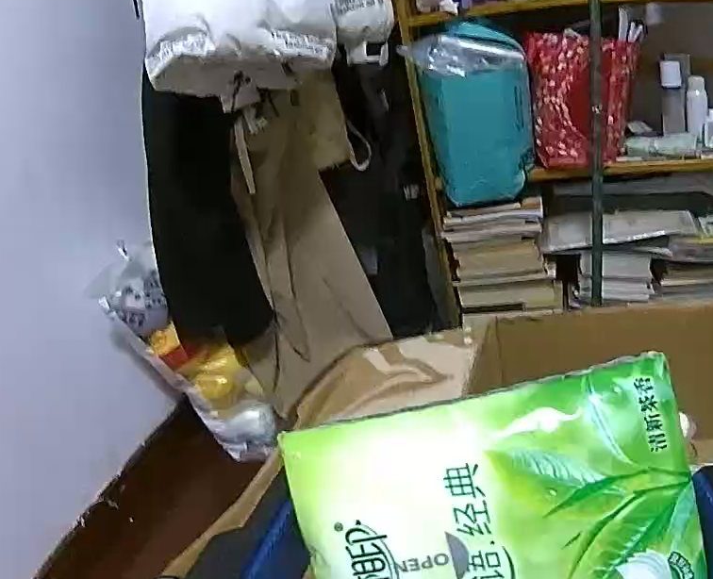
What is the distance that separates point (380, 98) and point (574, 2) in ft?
1.514

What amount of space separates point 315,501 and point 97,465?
1145 mm

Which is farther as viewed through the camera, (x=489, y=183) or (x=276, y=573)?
(x=489, y=183)

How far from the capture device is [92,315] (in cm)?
106.6

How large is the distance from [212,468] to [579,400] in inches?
48.92

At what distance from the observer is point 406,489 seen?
9.5cm

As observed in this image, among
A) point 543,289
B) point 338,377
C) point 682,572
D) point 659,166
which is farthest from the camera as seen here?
point 543,289

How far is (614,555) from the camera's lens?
85mm

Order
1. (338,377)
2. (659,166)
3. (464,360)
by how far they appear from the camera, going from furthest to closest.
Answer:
1. (659,166)
2. (338,377)
3. (464,360)

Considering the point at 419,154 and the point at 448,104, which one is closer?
the point at 448,104

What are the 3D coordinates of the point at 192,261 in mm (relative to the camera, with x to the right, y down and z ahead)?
(-288, -49, 991)

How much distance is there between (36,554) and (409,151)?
108.9 centimetres

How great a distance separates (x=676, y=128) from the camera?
975 mm

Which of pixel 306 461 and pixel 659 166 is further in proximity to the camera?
pixel 659 166

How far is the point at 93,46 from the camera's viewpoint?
3.389ft

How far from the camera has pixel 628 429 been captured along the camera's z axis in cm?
9.0

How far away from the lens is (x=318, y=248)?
110.3 cm

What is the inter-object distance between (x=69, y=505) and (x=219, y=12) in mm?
901

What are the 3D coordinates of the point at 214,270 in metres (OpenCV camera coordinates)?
(-0.252, -0.035, 1.005)

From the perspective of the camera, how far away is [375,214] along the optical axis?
1.211m

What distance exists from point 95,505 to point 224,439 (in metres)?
0.320

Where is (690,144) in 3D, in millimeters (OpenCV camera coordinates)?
(594, -276, 911)

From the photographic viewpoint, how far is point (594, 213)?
918 mm
